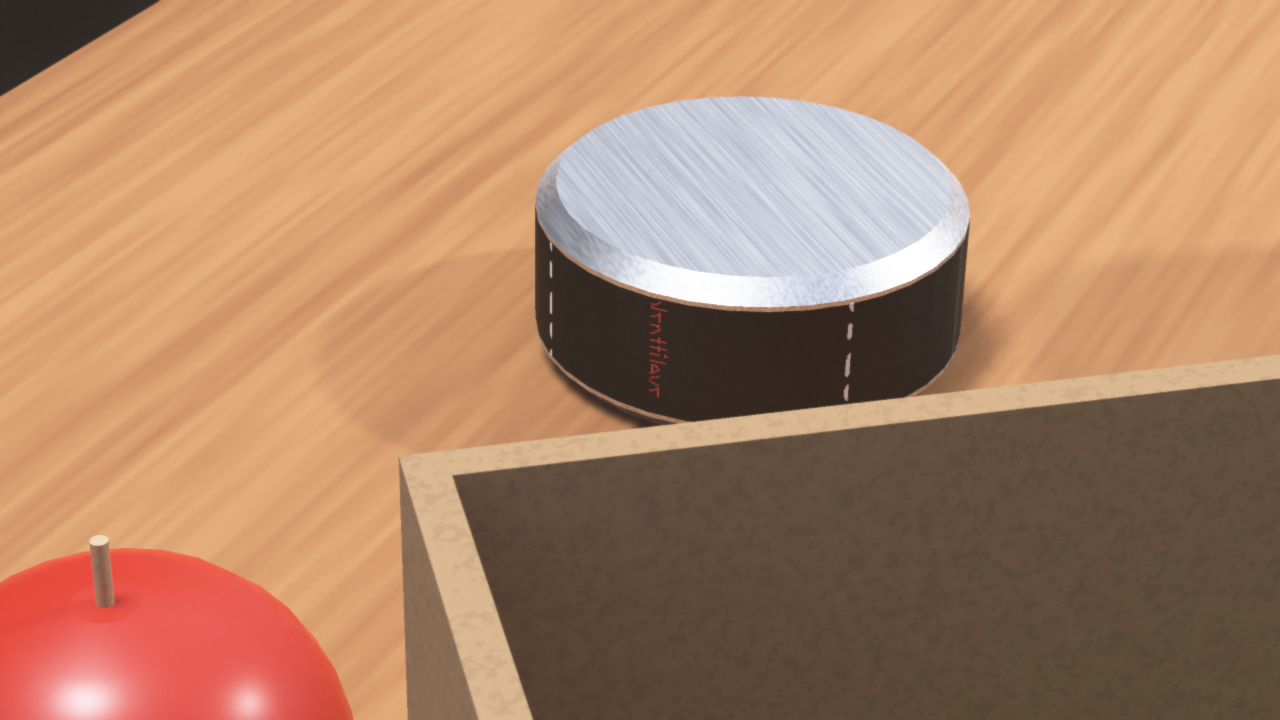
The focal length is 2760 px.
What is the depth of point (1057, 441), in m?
0.309
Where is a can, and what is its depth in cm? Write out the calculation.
Position in the image: (748, 260)
Opposite edges: (535, 278), (968, 229)
Size in pixels = √((968 - 535)² + (278 - 229)²) = 436 px
Real size ≈ 8.4 cm
Depth = focal length · real size / size in pixels = 2760 · 8.4 / 436 = 53.2 cm
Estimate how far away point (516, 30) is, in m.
0.683
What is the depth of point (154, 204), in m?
0.601
